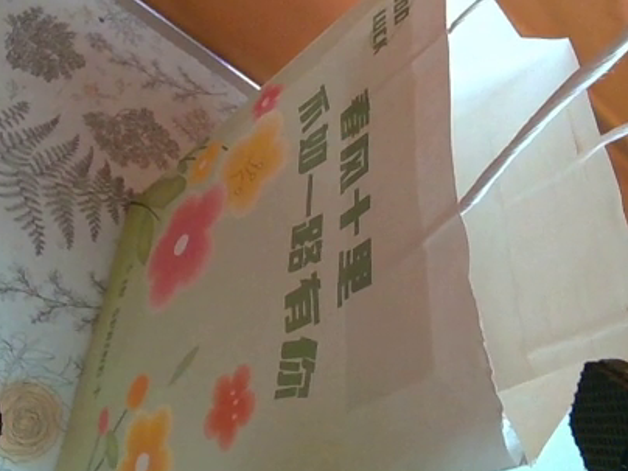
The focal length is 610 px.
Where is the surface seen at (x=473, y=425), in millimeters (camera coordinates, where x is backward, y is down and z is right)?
(-135, 40, 34)

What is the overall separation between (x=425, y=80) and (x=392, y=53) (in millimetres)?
29

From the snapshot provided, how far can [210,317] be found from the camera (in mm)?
251

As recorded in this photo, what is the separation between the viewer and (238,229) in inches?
10.38

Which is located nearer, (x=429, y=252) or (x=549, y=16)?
(x=429, y=252)

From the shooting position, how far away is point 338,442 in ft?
0.553

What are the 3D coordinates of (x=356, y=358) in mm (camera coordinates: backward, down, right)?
(-174, 34, 12)

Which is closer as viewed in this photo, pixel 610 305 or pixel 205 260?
pixel 610 305

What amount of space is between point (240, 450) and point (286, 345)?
1.43 inches

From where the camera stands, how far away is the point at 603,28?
506 mm

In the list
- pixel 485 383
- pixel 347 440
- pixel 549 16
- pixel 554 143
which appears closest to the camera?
pixel 485 383

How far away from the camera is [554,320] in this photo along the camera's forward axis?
0.791 feet

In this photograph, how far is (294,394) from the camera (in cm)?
19.0

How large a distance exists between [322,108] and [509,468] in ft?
0.540

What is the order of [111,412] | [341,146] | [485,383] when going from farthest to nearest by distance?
[111,412] → [341,146] → [485,383]

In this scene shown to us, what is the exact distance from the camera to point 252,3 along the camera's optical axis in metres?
0.510

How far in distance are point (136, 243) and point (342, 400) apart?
8.75 inches

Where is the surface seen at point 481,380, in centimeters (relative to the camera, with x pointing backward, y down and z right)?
(-13.7, 3.1, 3.6)

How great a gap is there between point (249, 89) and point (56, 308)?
0.929 feet

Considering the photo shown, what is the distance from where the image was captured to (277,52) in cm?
54.8

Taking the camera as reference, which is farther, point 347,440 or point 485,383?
point 347,440

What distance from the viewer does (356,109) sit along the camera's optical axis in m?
0.229
